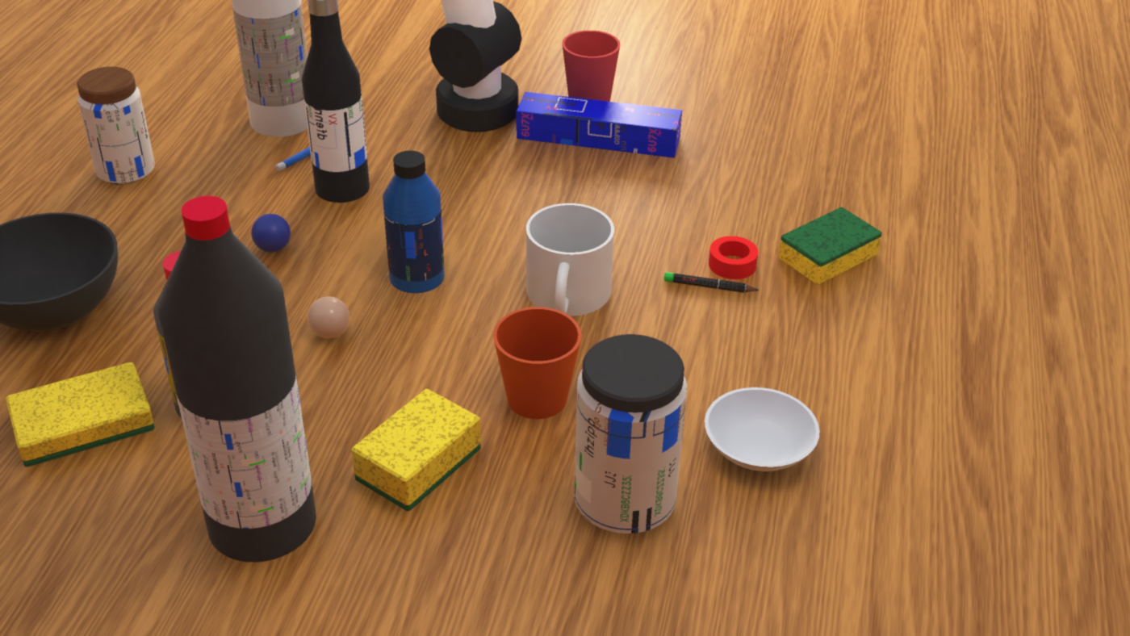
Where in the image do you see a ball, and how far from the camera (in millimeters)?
[328, 317], 1259 millimeters

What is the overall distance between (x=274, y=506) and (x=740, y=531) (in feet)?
1.231

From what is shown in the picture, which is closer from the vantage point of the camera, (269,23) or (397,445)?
(397,445)

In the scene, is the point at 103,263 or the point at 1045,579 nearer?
the point at 1045,579

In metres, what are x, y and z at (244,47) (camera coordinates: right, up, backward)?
(-0.358, 0.303, -1.502)

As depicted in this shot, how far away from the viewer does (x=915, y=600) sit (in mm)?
1051

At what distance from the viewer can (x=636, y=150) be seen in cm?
154.6

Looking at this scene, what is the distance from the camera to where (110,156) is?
1.453m

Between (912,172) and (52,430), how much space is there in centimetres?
95.2

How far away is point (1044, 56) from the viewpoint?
5.735ft

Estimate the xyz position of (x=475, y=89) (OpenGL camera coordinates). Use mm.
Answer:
(-105, 266, -1563)

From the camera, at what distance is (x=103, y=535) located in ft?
3.575

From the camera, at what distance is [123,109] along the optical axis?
56.12 inches

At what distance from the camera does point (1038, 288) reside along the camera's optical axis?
136.4 cm

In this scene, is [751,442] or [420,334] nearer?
[751,442]

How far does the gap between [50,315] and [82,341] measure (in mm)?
49

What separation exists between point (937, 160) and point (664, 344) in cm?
63.9

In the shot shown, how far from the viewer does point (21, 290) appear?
52.11 inches
